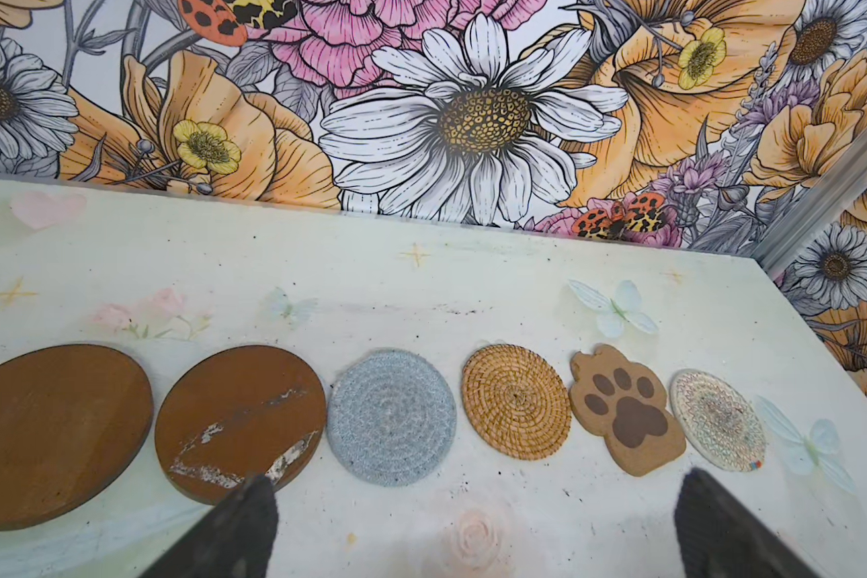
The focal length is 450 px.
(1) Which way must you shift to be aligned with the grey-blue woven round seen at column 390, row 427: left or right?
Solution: Left.
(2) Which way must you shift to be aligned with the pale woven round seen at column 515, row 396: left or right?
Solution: Right.
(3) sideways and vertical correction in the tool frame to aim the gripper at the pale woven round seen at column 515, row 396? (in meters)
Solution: Right: 0.038 m; down: 0.216 m.
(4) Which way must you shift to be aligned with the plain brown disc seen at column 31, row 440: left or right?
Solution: Left.
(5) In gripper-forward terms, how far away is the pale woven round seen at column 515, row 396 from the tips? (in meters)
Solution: 0.251 m.
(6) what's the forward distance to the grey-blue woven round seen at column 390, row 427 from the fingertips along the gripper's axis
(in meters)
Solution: 0.197 m.
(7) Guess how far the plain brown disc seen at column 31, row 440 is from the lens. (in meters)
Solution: 0.276 m.
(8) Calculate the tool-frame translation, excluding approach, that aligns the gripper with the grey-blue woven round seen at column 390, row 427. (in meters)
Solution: Left: 0.067 m; down: 0.193 m.
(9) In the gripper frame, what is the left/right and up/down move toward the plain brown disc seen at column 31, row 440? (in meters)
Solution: Left: 0.270 m; down: 0.137 m.
